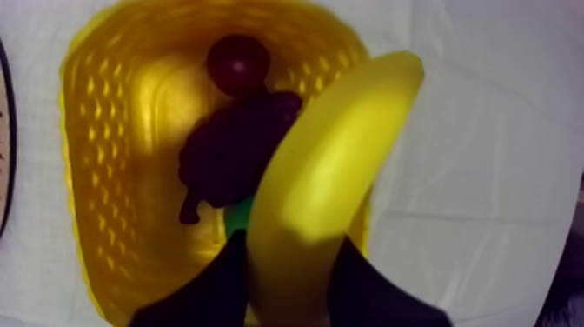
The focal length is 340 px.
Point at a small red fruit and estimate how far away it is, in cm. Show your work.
Position in the image: (237, 62)
Edges: (223, 92), (251, 37)
Size in the image = √((251 - 223)² + (92 - 37)²) = 62 px
True size ≈ 4.6 cm
Distance = focal length × true size / size in the image = 340 × 4.6 / 62 = 25.2 cm
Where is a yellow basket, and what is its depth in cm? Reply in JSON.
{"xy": [122, 130], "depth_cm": 21.2}
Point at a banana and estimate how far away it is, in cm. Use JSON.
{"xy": [329, 174], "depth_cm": 8.9}
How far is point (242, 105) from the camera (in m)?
0.252
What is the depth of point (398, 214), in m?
0.344
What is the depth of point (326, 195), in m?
0.090
